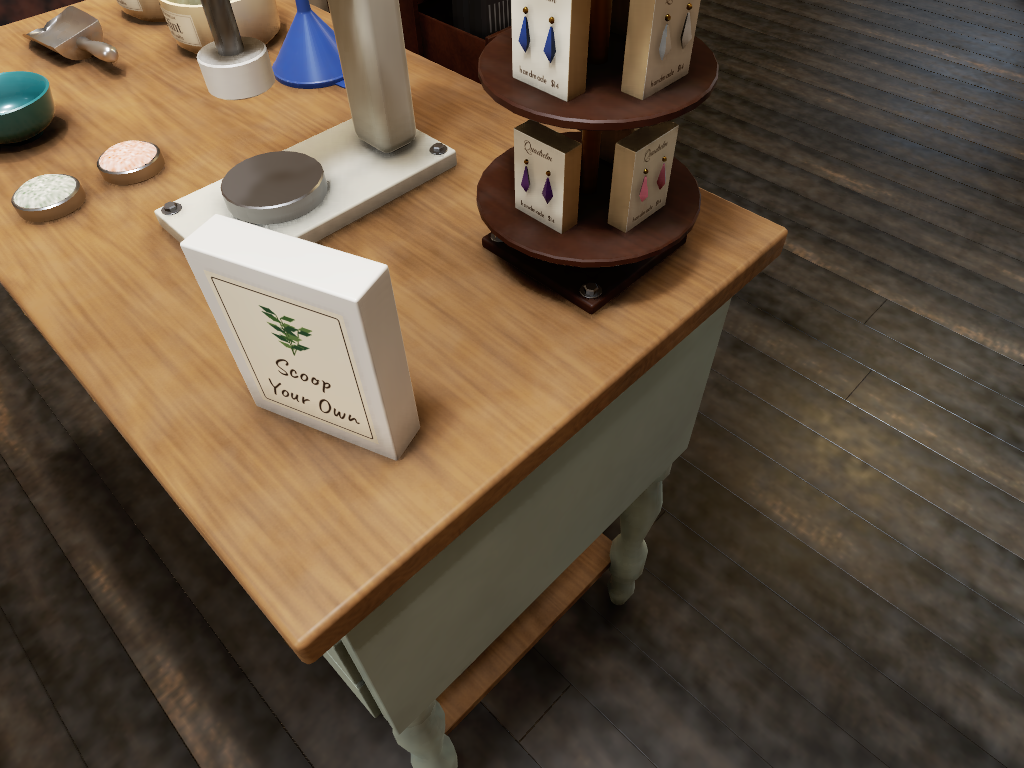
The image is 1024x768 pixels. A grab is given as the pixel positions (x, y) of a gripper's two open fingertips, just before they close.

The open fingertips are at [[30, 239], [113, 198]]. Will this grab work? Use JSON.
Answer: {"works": false, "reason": "misses"}

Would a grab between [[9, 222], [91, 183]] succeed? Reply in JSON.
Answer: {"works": true}

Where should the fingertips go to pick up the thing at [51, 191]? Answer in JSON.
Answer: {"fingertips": [[7, 218], [93, 187]]}

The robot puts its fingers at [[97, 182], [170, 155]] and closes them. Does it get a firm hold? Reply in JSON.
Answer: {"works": true}

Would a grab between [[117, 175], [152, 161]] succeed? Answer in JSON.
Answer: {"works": false, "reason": "too_narrow"}

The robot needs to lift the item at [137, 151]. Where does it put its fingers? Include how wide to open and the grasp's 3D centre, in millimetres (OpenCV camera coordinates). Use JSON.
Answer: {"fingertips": [[93, 179], [172, 155]], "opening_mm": 85, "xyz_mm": [-415, -238, 765]}

